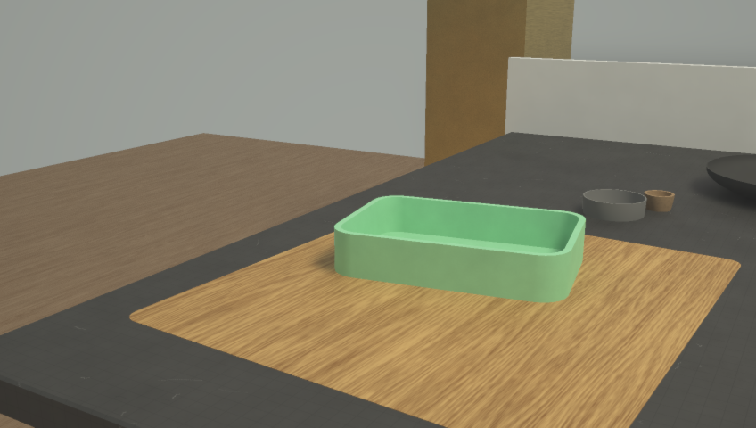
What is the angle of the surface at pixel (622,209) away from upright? 2 degrees
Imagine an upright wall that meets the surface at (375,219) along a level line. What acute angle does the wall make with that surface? 0 degrees
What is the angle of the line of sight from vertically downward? 74 degrees
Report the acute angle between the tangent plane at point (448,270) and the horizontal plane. 90 degrees
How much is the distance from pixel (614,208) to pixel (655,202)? 2.8 in
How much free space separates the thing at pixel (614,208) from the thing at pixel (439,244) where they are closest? 5.0 in
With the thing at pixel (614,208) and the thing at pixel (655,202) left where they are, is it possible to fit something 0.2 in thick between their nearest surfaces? yes
